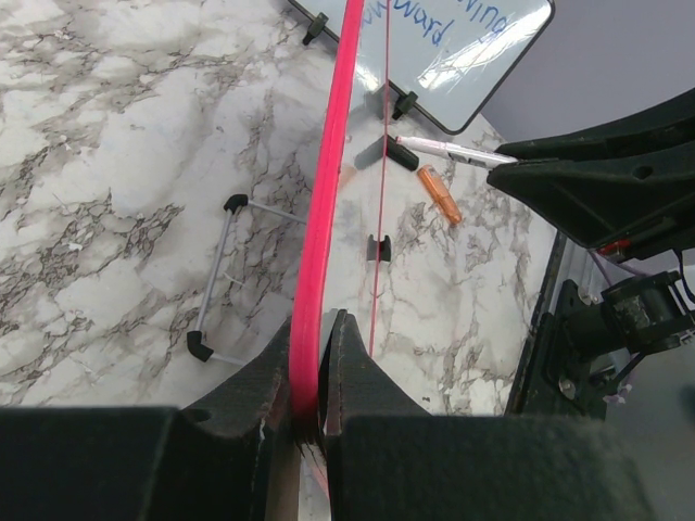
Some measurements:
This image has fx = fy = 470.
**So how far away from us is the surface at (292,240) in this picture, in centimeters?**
44.3

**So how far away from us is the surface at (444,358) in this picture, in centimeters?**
49.0

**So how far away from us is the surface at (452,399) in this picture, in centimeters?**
47.1

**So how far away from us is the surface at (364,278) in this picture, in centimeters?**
47.5

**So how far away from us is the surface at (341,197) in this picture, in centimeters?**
50.6

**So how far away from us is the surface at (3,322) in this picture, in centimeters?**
28.6

